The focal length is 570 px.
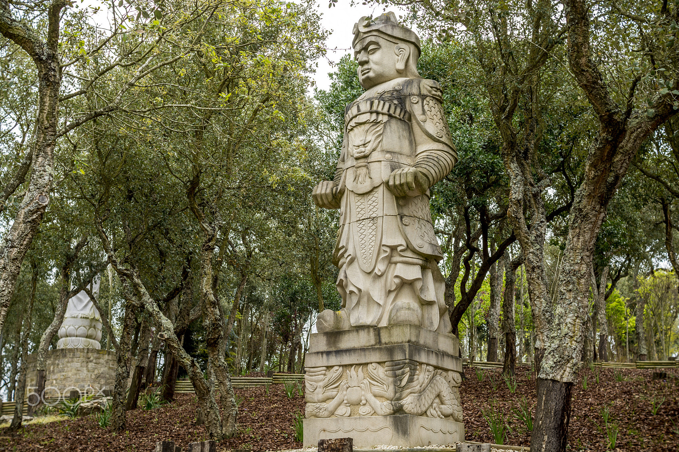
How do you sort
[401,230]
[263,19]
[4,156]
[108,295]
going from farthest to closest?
1. [108,295]
2. [4,156]
3. [263,19]
4. [401,230]

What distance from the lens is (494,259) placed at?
13875 mm

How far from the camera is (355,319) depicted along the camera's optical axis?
6875 millimetres

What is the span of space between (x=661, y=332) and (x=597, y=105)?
3248cm

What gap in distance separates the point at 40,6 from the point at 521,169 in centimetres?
836

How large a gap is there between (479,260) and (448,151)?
19617mm

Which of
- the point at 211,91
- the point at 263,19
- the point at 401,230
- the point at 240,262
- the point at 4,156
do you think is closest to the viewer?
the point at 401,230

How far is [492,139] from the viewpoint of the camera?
14258 mm

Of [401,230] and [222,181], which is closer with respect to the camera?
[401,230]

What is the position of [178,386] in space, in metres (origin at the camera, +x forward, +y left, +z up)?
(20.88, 5.88, -5.90)

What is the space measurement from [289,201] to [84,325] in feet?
44.3

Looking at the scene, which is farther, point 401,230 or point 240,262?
point 240,262

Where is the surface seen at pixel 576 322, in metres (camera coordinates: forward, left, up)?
(5.88, -2.45, -1.00)

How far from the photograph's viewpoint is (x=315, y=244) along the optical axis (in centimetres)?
1900

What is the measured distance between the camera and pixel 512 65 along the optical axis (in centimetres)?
1116

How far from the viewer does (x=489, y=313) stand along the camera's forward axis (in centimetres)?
2114

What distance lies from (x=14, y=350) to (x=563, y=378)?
36.7 meters

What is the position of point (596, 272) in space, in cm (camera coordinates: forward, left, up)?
(2202, -994, -178)

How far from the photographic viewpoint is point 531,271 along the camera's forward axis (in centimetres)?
902

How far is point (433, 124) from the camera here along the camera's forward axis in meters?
7.49

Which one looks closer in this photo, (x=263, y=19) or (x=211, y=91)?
(x=263, y=19)

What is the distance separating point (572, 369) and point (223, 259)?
14.3 m

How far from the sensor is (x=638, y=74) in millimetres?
7316
